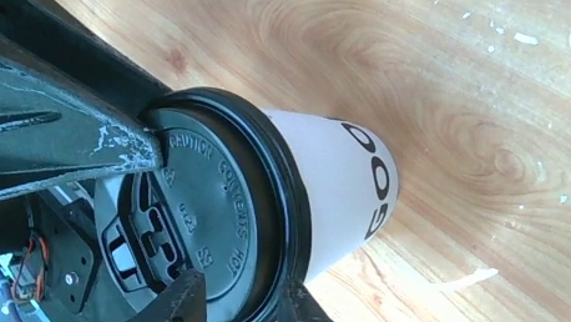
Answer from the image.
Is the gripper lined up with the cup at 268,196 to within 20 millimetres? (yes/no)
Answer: yes
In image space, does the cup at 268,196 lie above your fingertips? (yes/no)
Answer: yes
